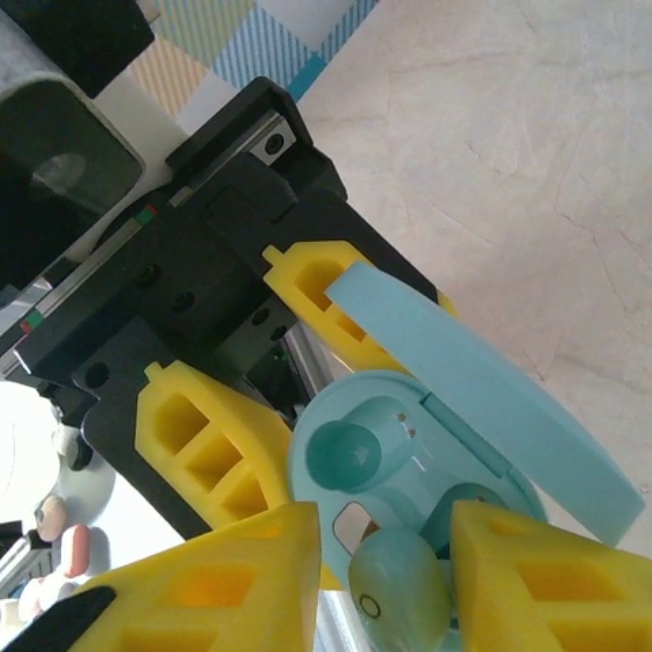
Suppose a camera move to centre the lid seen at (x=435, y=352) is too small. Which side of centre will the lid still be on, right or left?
right
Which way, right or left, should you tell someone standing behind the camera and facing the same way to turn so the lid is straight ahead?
right
